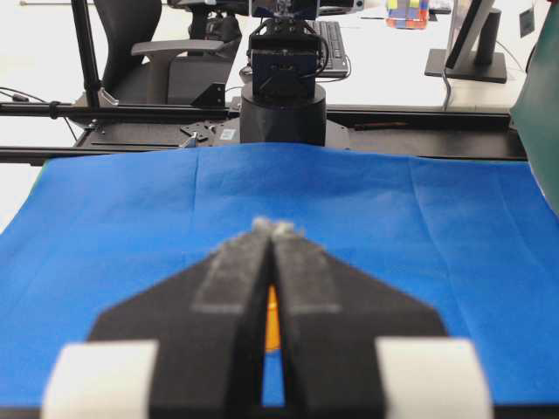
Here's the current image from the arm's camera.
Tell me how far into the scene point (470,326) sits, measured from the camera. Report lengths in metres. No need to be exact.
About 0.55 metres
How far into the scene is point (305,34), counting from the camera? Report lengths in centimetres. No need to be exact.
About 71 centimetres
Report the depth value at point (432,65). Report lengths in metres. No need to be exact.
About 1.29 metres
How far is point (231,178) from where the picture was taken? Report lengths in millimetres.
About 752 millimetres
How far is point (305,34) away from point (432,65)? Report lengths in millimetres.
About 670 millimetres
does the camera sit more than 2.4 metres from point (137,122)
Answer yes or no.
No
